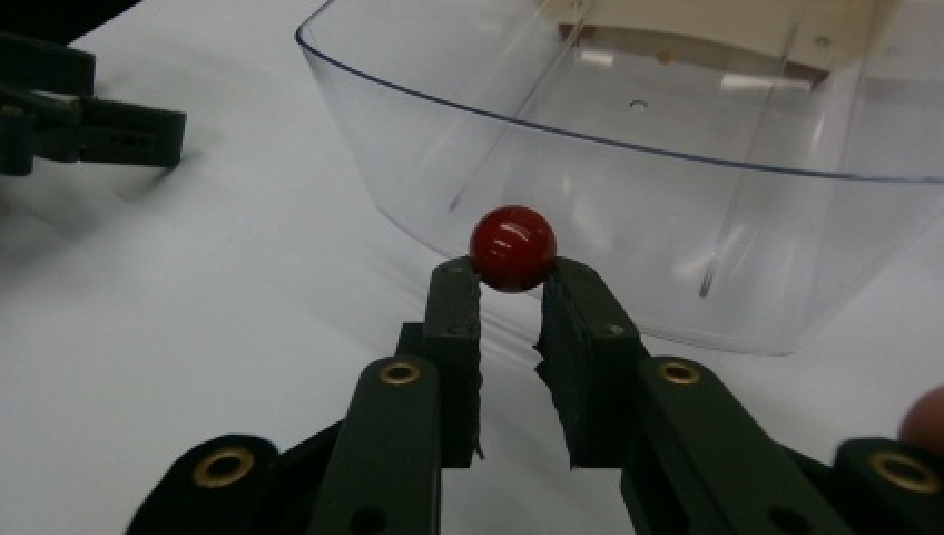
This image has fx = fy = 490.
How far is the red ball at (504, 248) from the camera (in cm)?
9.8
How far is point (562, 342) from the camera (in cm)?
8.7
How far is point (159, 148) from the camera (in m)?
0.20
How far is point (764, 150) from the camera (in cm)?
17.4
